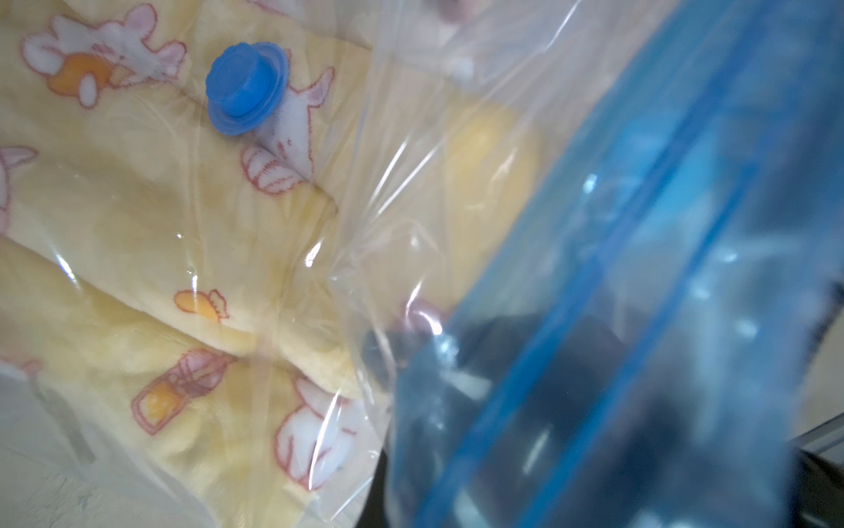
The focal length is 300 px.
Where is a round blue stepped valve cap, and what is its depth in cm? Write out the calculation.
Position in the image: (247, 75)
Edge pixels: (206, 89), (285, 88)
Apparent span = √((285 - 206)² + (89 - 88)²) = 79 px
Physical span ≈ 4.2 cm
Depth = focal length × physical span / apparent span = 300 × 4.2 / 79 = 15.9 cm
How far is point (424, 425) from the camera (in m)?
0.113
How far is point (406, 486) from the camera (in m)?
0.066
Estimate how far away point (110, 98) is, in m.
0.174
